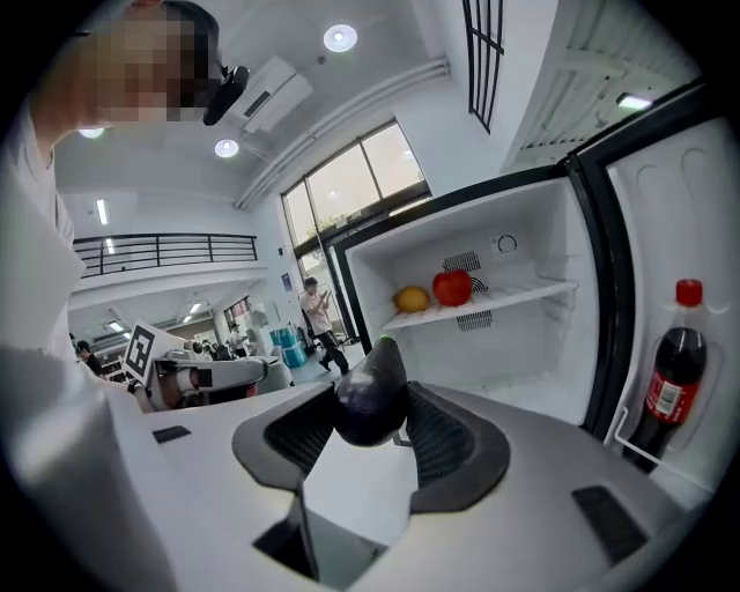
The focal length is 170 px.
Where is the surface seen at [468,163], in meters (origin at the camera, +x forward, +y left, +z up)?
(2.154, -1.560, 2.097)

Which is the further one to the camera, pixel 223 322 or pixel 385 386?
pixel 223 322

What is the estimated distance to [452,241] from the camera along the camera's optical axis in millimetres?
386

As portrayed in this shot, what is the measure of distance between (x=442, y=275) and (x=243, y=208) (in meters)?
5.814

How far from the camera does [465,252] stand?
38.5cm

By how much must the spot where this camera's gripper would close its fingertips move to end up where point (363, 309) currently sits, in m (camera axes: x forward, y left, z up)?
(0.197, 0.005, 0.029)

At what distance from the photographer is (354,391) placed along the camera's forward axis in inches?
3.60

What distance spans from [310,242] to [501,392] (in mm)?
4277

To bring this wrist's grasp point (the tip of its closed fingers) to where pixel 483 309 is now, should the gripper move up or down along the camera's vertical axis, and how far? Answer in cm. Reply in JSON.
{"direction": "up", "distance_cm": 3.1}

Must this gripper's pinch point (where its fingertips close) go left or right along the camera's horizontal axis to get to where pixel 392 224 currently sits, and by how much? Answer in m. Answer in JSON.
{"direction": "right", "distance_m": 0.041}

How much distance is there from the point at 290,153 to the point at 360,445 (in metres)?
4.766

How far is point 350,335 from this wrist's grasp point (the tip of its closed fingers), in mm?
3885

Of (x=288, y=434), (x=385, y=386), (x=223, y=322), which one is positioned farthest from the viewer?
(x=223, y=322)

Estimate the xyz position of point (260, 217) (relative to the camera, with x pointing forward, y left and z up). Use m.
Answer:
(4.138, 3.035, 2.162)

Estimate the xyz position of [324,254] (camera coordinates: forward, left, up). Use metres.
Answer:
(3.868, 1.054, 0.939)

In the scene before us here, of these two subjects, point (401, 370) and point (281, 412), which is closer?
point (281, 412)

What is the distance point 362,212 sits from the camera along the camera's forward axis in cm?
332.5

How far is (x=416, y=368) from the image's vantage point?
45.5 centimetres

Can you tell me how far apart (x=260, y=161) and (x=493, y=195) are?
5615 millimetres

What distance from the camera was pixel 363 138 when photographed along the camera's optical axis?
302.8 centimetres

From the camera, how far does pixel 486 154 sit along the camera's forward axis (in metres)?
1.988

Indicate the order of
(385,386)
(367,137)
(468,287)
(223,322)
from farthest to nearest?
1. (223,322)
2. (367,137)
3. (468,287)
4. (385,386)

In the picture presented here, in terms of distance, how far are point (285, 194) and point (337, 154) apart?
1.789m

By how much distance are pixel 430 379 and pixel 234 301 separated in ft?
20.680

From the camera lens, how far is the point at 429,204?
22.6 cm

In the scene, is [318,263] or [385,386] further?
[318,263]

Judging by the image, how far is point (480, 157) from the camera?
2.048 metres
